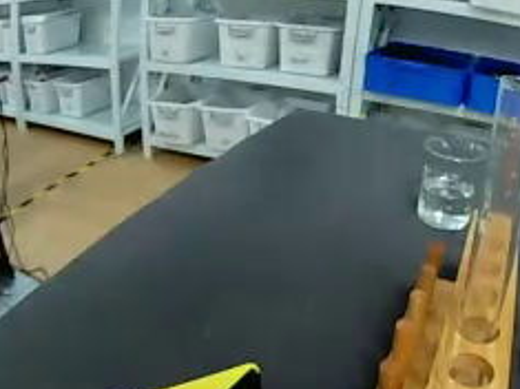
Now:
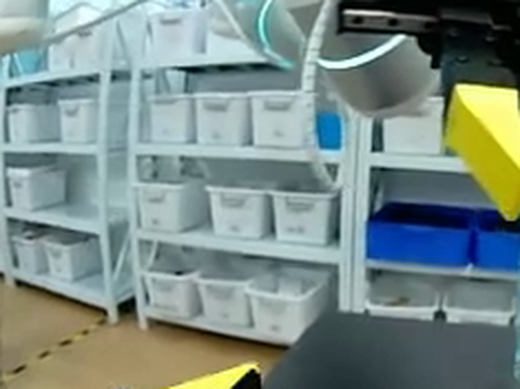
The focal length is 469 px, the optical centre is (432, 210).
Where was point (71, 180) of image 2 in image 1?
[86, 22]
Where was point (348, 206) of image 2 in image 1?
[350, 39]
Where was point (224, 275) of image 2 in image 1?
[227, 103]
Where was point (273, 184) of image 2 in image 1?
[280, 17]
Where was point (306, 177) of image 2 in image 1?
[312, 12]
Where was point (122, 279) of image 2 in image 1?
[130, 112]
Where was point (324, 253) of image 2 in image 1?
[324, 83]
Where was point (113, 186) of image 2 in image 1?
[126, 24]
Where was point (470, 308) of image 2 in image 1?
hidden
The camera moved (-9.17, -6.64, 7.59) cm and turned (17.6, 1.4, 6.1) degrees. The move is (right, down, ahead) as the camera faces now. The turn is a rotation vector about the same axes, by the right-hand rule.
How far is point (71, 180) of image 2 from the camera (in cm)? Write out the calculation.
Match in image 1: (86, 22)
Lens distortion: too large to triangulate
Estimated depth ~ 253.3 cm
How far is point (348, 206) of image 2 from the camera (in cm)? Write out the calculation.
Match in image 1: (350, 39)
Lens distortion: too large to triangulate
Estimated depth ~ 188.1 cm
